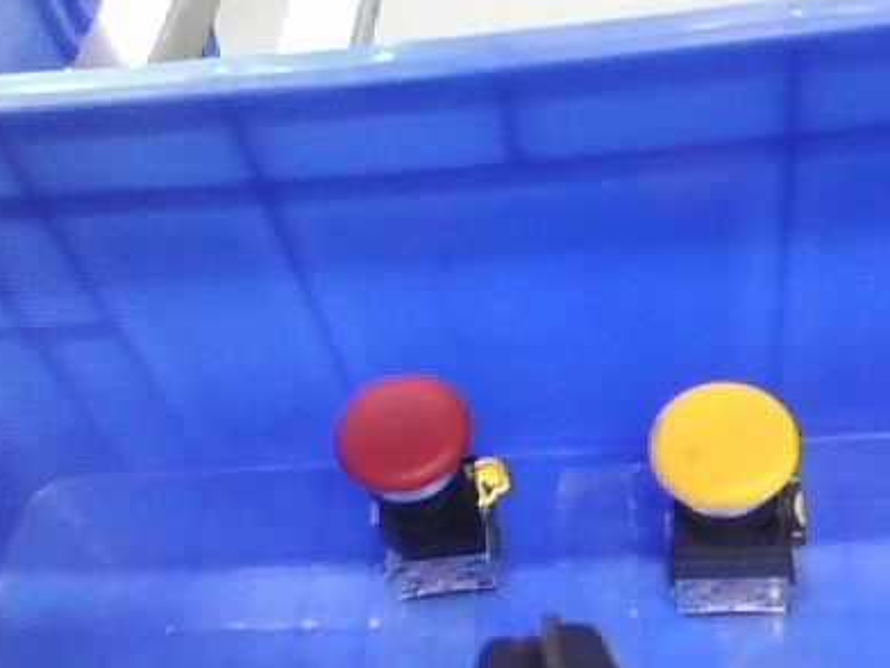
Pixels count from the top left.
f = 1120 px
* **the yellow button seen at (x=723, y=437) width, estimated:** 3.8 cm
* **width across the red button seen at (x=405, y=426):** 3.7 cm
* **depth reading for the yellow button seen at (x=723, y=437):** 29.5 cm
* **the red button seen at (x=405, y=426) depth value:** 31.1 cm
